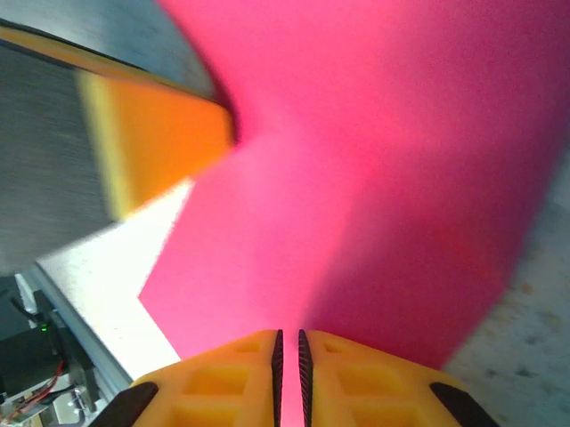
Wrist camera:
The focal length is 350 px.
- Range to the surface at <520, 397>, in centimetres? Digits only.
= 6.7
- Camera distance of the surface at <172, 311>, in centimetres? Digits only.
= 17.6
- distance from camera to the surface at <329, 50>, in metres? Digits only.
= 0.078
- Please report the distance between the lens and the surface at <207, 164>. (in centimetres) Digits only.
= 10.1
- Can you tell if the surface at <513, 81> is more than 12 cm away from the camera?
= no
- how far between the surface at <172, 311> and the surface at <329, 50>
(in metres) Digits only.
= 0.146
